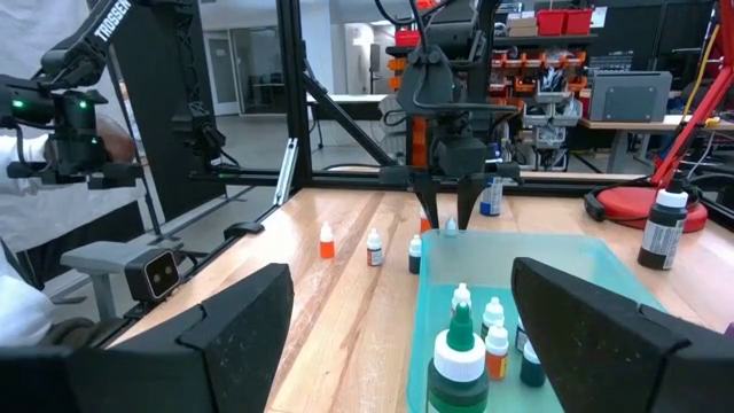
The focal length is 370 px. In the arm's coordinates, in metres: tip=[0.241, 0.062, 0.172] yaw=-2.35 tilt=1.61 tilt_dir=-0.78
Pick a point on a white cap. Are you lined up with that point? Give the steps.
White cap: pixel (493, 316)
Where the gripper would land, going straight down: below the picture
Gap right in the picture ≈ 0.092 m
Gap up in the picture ≈ 0.174 m
Picture right, in the arm's axes = (cos(yaw), sin(yaw)) = (cos(-2.35), sin(-2.35)) = (-0.703, -0.711)
Picture up, in the arm's axes = (-sin(yaw), cos(yaw)) = (0.711, -0.703)
Move = gap right × picture right + gap up × picture up = 0.092 × (-0.703, -0.711) + 0.174 × (0.711, -0.703) = (0.059, -0.188) m
New position = tip + move = (0.241, 0.062) + (0.059, -0.188) = (0.300, -0.126) m
Length of the move = √(0.059² + (-0.188)²) = 0.197 m
Lined up (within 0.02 m)? 0.197 ≥ 0.02, so no
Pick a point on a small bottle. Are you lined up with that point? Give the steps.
Small bottle: pixel (373, 239)
Where the gripper would land, going straight down: below the picture
Gap right in the picture ≈ -0.008 m
Gap up in the picture ≈ 0.345 m
Picture right, in the arm's axes = (cos(yaw), sin(yaw)) = (cos(-2.35), sin(-2.35)) = (-0.703, -0.711)
Picture up, in the arm's axes = (-sin(yaw), cos(yaw)) = (0.711, -0.703)
Move = gap right × picture right + gap up × picture up = -0.008 × (-0.703, -0.711) + 0.345 × (0.711, -0.703) = (0.251, -0.237) m
New position = tip + move = (0.241, 0.062) + (0.251, -0.237) = (0.492, -0.175) m
Length of the move = √(0.251² + (-0.237)²) = 0.345 m
Lined up (within 0.02 m)? 0.345 ≥ 0.02, so no
